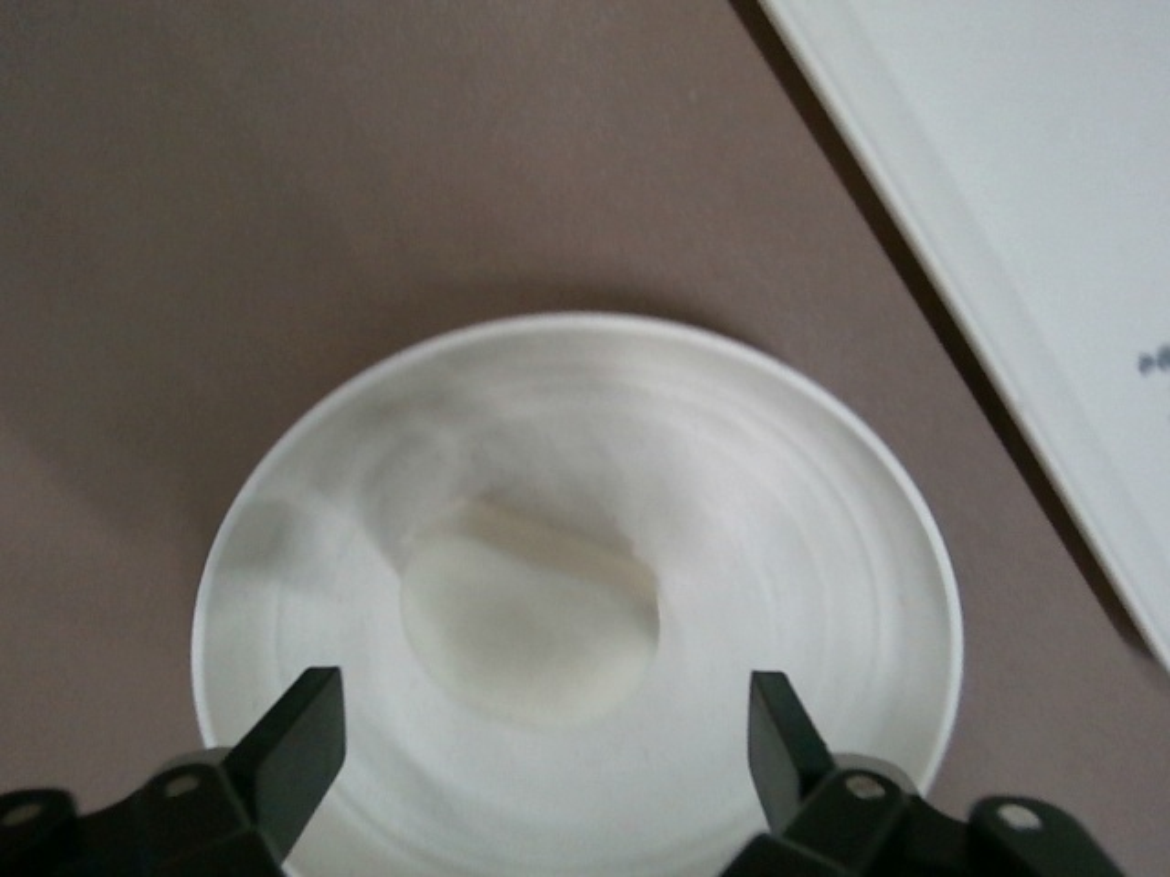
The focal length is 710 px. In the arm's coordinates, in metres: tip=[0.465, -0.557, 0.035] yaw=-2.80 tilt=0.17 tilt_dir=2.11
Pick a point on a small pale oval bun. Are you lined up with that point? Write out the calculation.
Small pale oval bun: at (531, 612)
Where the gripper would land: (549, 638)
Offset right in the picture ~ -0.005 m
Offset up in the picture ~ 0.008 m
Picture right, in the arm's axes = (cos(yaw), sin(yaw)) = (cos(-2.80), sin(-2.80)) = (-0.942, -0.335)
Picture up, in the arm's axes = (-sin(yaw), cos(yaw)) = (0.335, -0.942)
Move = offset right * picture right + offset up * picture up = -0.005 * (-0.942, -0.335) + 0.008 * (0.335, -0.942) = (0.007, -0.006) m
New position = tip + move = (0.465, -0.557) + (0.007, -0.006) = (0.472, -0.563) m
Length of the move = sqrt(0.007**2 + (-0.006)**2) = 0.009 m
Lined up (within 0.02 m)? 0.009 < 0.02, so yes
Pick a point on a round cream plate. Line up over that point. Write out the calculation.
Round cream plate: at (858, 549)
Where the gripper would land: (549, 638)
Offset right in the picture ~ 0.084 m
Offset up in the picture ~ 0.026 m
Picture right, in the arm's axes = (cos(yaw), sin(yaw)) = (cos(-2.80), sin(-2.80)) = (-0.942, -0.335)
Picture up, in the arm's axes = (-sin(yaw), cos(yaw)) = (0.335, -0.942)
Move = offset right * picture right + offset up * picture up = 0.084 * (-0.942, -0.335) + 0.026 * (0.335, -0.942) = (-0.070, -0.053) m
New position = tip + move = (0.465, -0.557) + (-0.070, -0.053) = (0.395, -0.610) m
Length of the move = sqrt((-0.070)**2 + (-0.053)**2) = 0.088 m
Lined up to begin with (within 0.02 m)? 0.088 >= 0.02, so no
